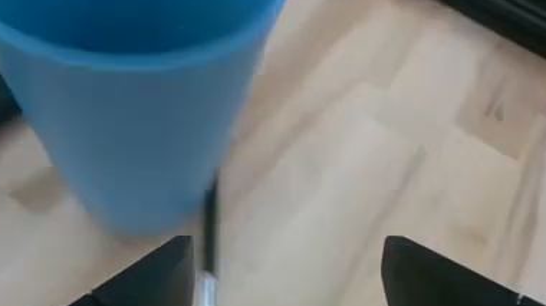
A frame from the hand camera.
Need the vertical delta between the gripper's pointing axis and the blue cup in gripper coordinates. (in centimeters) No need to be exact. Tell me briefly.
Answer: 6 centimeters up.
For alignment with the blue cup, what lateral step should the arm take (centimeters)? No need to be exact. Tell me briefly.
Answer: Maybe 6 centimeters to the left.
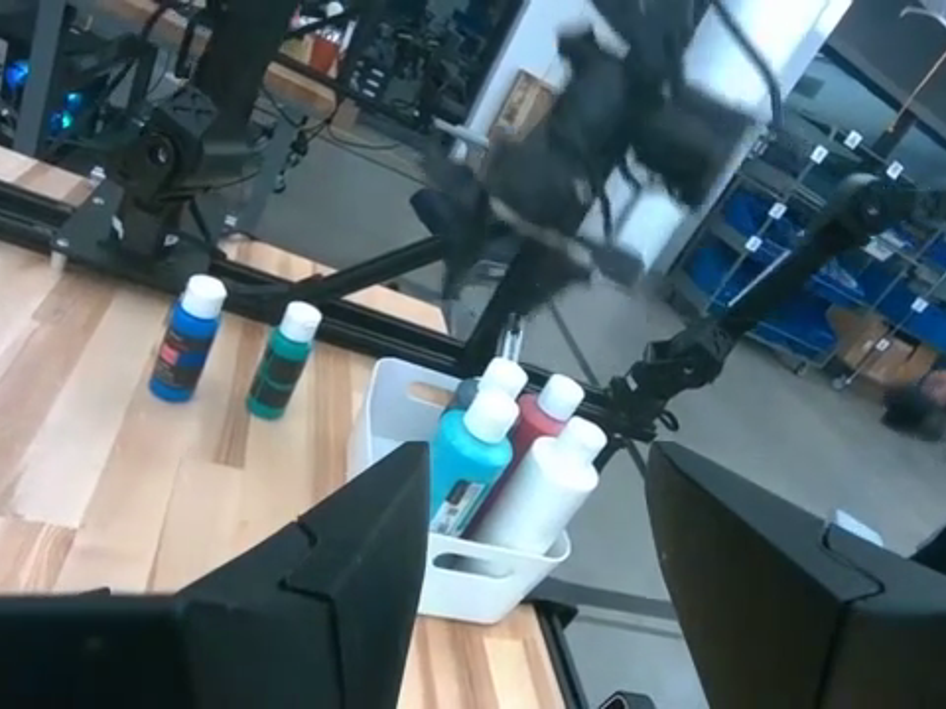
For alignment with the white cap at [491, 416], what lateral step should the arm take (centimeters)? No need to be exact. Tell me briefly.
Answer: Maybe 1 centimeter to the left.
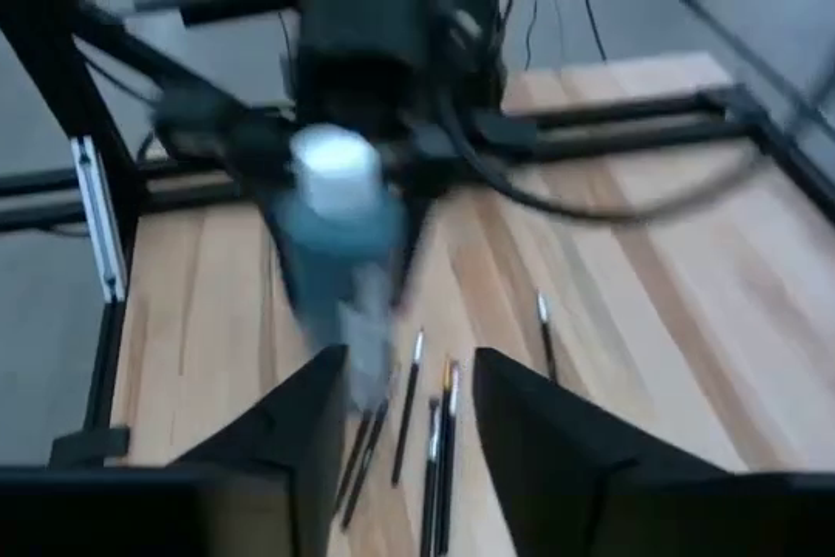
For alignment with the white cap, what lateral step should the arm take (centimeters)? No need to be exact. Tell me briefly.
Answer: Maybe 2 centimeters to the left.
